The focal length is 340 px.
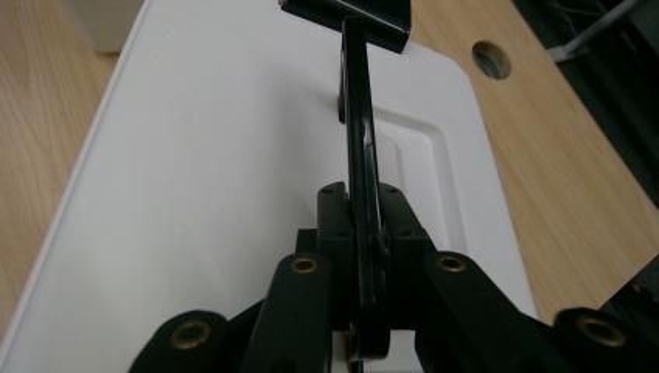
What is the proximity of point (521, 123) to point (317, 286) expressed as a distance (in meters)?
0.35

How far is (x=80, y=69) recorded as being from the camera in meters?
0.23

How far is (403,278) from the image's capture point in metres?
0.08

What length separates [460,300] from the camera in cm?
6.1

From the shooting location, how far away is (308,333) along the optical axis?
0.177ft

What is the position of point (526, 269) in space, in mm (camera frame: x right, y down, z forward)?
(171, 71, 289)

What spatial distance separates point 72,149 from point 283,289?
223 mm

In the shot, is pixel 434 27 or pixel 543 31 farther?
pixel 543 31

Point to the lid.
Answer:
(193, 156)

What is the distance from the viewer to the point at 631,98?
1490 mm

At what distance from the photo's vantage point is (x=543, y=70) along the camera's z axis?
0.38 meters

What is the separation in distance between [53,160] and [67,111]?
3.6 centimetres

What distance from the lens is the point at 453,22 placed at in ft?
1.18

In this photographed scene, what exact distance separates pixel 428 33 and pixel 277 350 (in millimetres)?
362

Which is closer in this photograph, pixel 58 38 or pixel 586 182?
pixel 58 38

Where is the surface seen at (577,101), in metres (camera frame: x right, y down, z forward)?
(0.283, -0.097, 0.379)

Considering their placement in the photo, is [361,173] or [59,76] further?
[59,76]

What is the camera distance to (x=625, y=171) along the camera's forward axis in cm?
36.4
